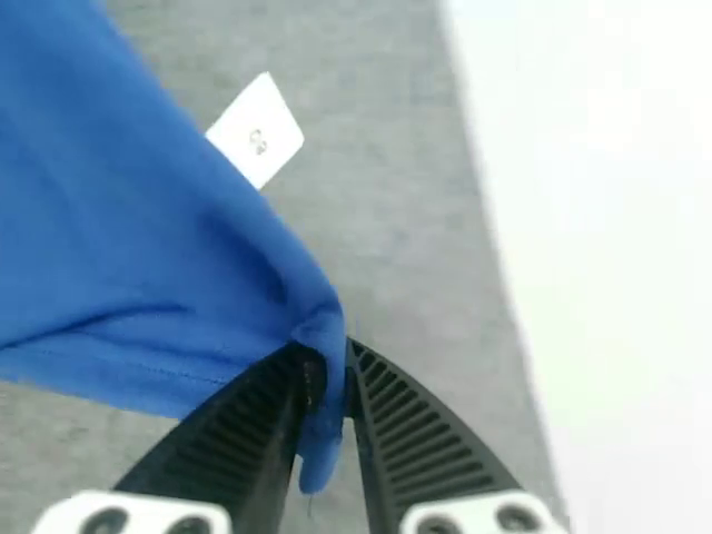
Operator: what's the real distance the spot at [17, 263] to the spot at [600, 425]
Roughly is fine. Write numbers in words.
Robot: forty centimetres
Operator: What's the 3D distance the spot at [656, 293] to the spot at [634, 250]? Roughly is fine. Write numbers in words.
Robot: three centimetres
Operator: What's the distance from my viewpoint to the spot at [514, 28]? Roughly is fine. Write numbers in words.
Robot: thirty-three centimetres
Operator: Work out how far the spot at [604, 81] is from the spot at [514, 28]. Roughly is fine. Write numbers in words.
Robot: seven centimetres
Operator: Work out how far the spot at [600, 425] is from the camera's viewpoint. Roughly is fine. Write numbers in words.
Robot: forty centimetres
Operator: Need depth of the spot at [17, 263] from the camera. Roughly is fine. Write numbers in words.
Robot: seventeen centimetres
Operator: Would the spot at [656, 293] be more than 55 centimetres from the camera in this shot? True or false?
Robot: false
Operator: How far does the camera sit from the spot at [634, 250]? Roughly is fine. Write numbers in words.
Robot: thirty-three centimetres
